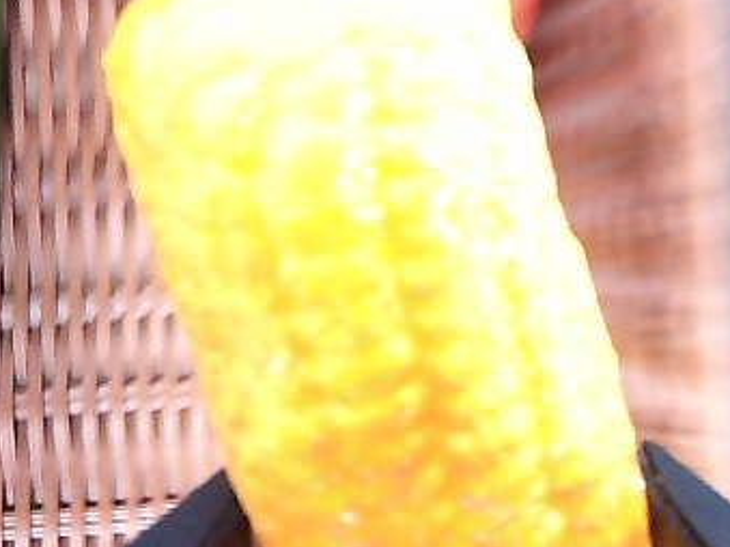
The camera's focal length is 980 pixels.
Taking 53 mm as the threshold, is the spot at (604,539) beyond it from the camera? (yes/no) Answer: yes
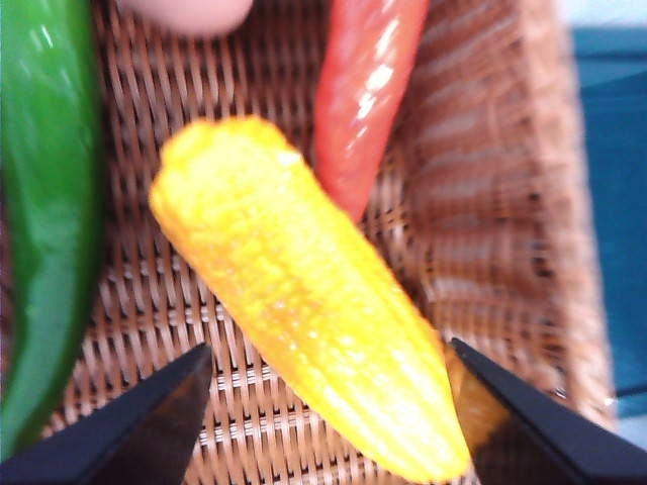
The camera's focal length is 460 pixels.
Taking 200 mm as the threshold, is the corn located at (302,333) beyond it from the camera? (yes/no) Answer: no
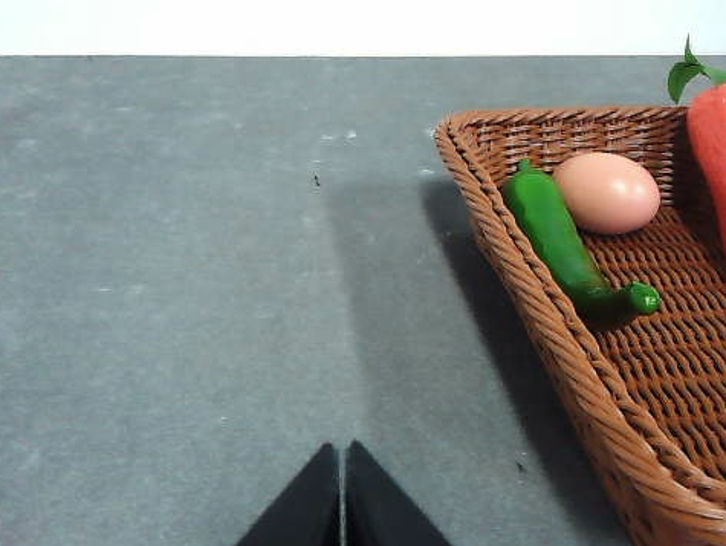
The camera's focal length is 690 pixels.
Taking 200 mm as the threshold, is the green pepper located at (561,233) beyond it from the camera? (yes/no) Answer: yes
